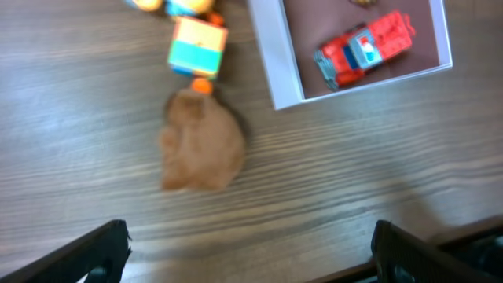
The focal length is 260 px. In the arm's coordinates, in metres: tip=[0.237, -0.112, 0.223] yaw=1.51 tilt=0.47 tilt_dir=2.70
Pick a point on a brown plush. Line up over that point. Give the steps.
Brown plush: at (201, 138)
Spot straight below the gripper: (220, 171)
Error right in the picture ≈ -0.019 m
Error up in the picture ≈ 0.034 m
Picture right, in the arm's axes = (cos(yaw), sin(yaw)) = (cos(1.51), sin(1.51)) = (0.061, 0.998)
Picture up, in the arm's axes = (-sin(yaw), cos(yaw)) = (-0.998, 0.061)
Move = error right · picture right + error up · picture up = -0.019 · (0.061, 0.998) + 0.034 · (-0.998, 0.061) = (-0.035, -0.017) m
Target = tip + move = (0.237, -0.112) + (-0.035, -0.017) = (0.202, -0.129) m
Distance to move = √((-0.035)² + (-0.017)²) = 0.039 m
Lined up to begin with (within 0.02 m)? 0.039 ≥ 0.02, so no
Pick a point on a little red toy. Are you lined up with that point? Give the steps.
Little red toy: at (358, 50)
Spot straight below the gripper: (220, 171)
Error right in the picture ≈ 0.153 m
Error up in the picture ≈ 0.134 m
Picture right, in the arm's axes = (cos(yaw), sin(yaw)) = (cos(1.51), sin(1.51)) = (0.061, 0.998)
Picture up, in the arm's axes = (-sin(yaw), cos(yaw)) = (-0.998, 0.061)
Move = error right · picture right + error up · picture up = 0.153 · (0.061, 0.998) + 0.134 · (-0.998, 0.061) = (-0.124, 0.161) m
Target = tip + move = (0.237, -0.112) + (-0.124, 0.161) = (0.113, 0.049) m
Distance to move = √((-0.124)² + 0.161²) = 0.203 m
Lined up (within 0.02 m)? 0.203 ≥ 0.02, so no
